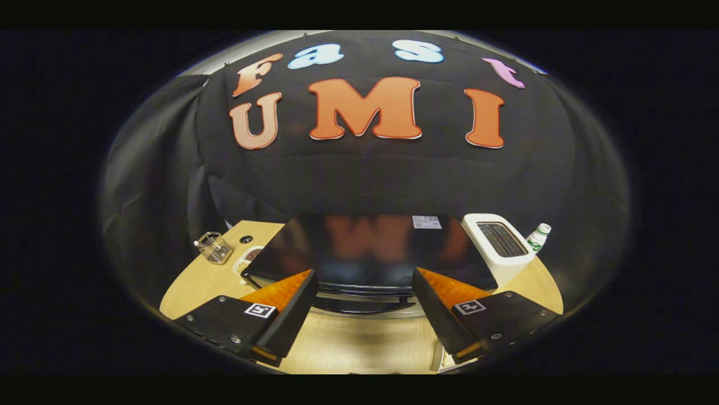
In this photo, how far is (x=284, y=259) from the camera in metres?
0.255

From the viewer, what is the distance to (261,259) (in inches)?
9.91

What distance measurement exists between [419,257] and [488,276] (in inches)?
4.26

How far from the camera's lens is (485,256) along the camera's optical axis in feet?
0.922

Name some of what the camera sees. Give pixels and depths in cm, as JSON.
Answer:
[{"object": "toaster oven", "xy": [371, 253], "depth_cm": 26.5}, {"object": "wooden table", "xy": [359, 343], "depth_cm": 25.8}]

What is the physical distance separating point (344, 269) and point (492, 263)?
259 millimetres

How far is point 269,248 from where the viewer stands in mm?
280

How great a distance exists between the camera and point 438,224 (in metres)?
0.335

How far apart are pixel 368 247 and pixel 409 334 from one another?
0.726 ft

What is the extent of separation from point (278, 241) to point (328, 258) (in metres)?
0.113

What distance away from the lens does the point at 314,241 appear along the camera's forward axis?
30.0cm

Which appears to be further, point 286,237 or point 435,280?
point 286,237

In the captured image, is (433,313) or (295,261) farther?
(295,261)

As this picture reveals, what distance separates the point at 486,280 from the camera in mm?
185

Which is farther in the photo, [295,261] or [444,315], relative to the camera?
[295,261]

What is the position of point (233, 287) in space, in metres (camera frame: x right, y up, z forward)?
(-0.367, -0.250, 0.373)

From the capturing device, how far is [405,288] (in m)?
0.198

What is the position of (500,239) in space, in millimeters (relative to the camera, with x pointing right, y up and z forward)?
(300, -76, 320)
